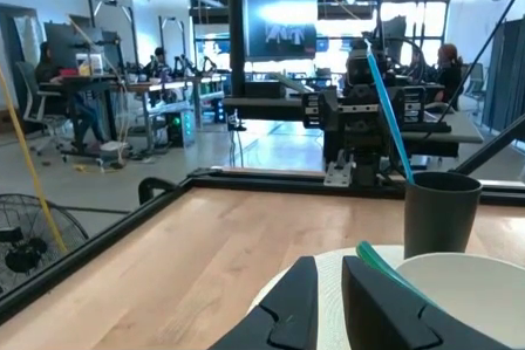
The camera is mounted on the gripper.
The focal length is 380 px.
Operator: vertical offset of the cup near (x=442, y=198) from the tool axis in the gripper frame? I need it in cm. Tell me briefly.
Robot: Shift 6.7 cm down.
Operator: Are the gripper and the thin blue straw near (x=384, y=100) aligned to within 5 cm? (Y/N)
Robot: N
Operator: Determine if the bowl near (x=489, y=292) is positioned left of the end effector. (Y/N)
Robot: N
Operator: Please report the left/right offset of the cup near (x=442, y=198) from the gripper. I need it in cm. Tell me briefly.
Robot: 13.8 cm right, more or less.
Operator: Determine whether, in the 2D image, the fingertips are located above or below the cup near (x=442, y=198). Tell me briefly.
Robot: The fingertips appear below the cup near (x=442, y=198) in the 2D image.
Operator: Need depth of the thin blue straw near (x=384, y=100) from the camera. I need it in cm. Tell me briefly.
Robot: Approximately 45.4 cm.
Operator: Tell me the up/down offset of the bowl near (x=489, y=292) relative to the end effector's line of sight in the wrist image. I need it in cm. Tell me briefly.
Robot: You need 14.2 cm down.
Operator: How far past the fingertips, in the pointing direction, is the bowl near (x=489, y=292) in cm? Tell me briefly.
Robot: The bowl near (x=489, y=292): 20.6 cm.
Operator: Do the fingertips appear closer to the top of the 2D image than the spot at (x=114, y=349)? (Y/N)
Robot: Y.
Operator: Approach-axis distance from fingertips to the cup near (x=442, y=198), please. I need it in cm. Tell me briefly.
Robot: 25.6 cm.
